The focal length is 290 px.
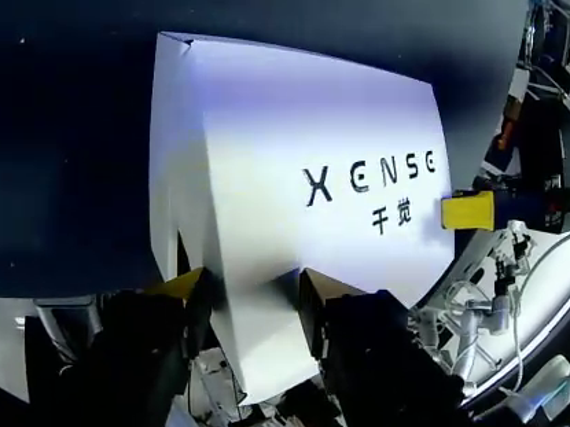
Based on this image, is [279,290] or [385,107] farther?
[385,107]

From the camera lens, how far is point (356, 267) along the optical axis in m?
0.137

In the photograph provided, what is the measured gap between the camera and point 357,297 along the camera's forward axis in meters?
0.087

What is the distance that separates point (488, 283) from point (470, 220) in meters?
4.159

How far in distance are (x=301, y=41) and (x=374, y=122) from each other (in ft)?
0.238

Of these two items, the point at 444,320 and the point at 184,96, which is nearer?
the point at 184,96

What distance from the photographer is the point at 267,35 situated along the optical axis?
0.145m

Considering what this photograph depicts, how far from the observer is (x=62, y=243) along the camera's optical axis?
0.150 metres

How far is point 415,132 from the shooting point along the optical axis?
0.170 meters

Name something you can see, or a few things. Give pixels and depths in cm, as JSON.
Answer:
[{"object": "lid", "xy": [295, 187], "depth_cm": 11.0}]

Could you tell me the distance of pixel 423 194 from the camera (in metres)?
0.176

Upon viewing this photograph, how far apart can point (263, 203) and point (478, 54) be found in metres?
0.405

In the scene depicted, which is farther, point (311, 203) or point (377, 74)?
point (377, 74)

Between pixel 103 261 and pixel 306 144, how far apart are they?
16.3cm

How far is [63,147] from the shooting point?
0.119 meters

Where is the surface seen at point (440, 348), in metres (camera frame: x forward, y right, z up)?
(1.615, 1.052, -0.947)

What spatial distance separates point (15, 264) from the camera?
0.135 m

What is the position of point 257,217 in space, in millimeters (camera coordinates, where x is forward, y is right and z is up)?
(101, -10, -1)
